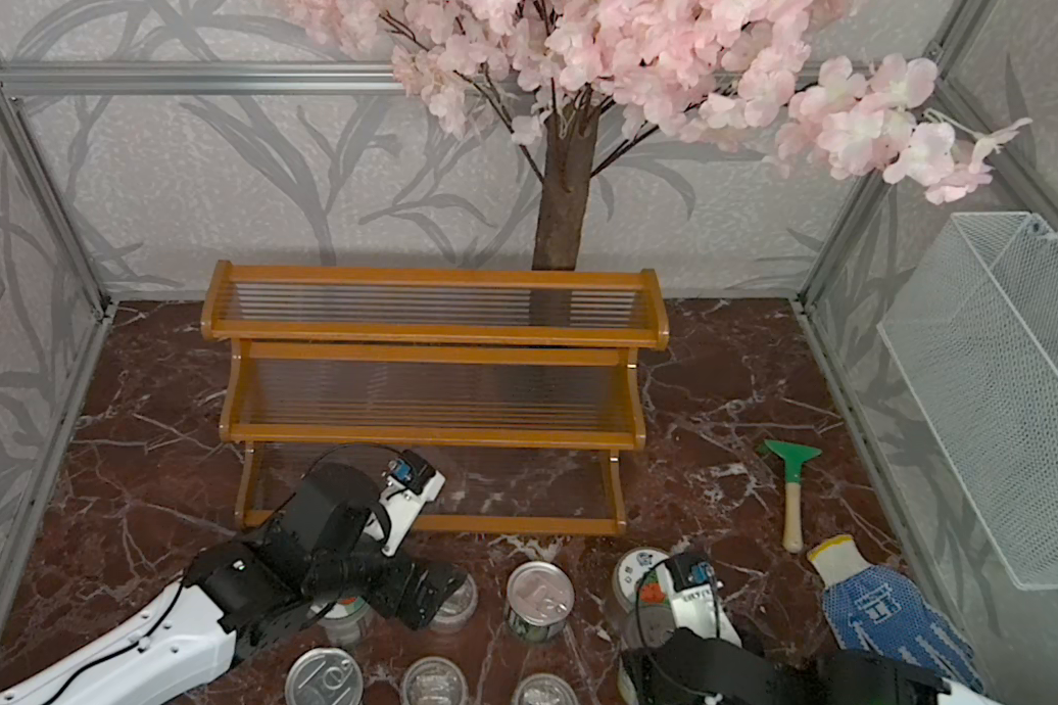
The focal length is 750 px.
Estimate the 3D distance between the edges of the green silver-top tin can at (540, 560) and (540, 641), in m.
0.087
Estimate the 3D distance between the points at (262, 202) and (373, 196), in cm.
16.8
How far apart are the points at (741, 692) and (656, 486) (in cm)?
50.6
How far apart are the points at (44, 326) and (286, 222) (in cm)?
39.6
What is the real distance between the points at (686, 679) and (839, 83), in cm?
42.7
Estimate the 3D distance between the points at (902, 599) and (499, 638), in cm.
48.8
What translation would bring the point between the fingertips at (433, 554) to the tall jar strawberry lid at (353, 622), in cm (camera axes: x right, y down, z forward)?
-8.7, 8.4, 3.4
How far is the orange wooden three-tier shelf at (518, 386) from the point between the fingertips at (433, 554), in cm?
40.0
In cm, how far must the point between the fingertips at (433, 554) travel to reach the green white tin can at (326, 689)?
16.7
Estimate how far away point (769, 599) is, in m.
0.907
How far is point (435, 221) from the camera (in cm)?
116.8
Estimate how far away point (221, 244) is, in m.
1.198
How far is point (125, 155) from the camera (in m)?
1.068
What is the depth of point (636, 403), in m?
0.884
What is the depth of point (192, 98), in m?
1.002
